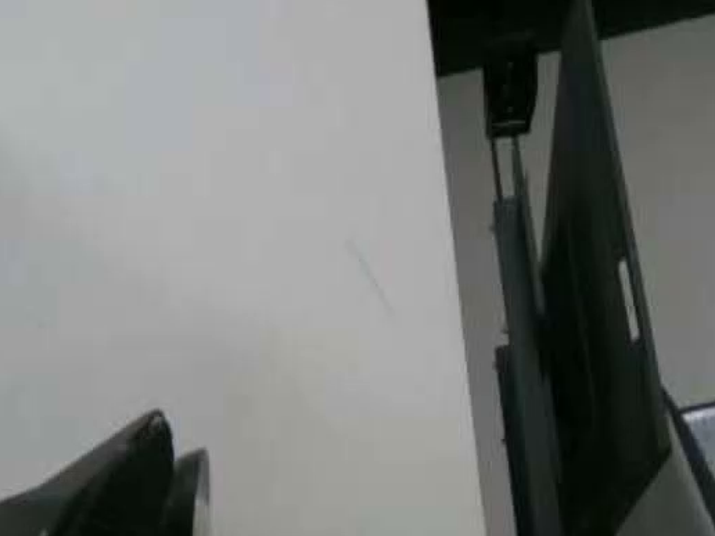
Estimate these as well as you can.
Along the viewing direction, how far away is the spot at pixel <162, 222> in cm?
105.3 cm
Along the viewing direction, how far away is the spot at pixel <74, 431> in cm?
98.5 cm
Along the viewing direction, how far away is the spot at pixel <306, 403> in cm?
93.3 cm
